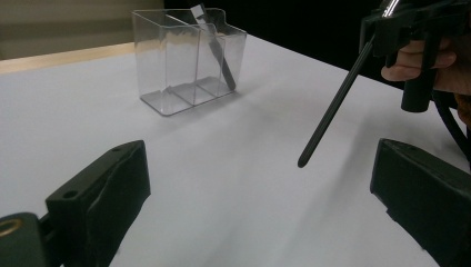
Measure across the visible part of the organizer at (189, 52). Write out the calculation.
Actual span ≈ 13.0 cm
Edge pixels: (136, 63), (241, 59)
Apparent span = √((241 − 136)² + (63 − 59)²) = 105 px
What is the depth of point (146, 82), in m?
0.272
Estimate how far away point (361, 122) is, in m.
0.344
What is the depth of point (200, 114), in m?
0.294
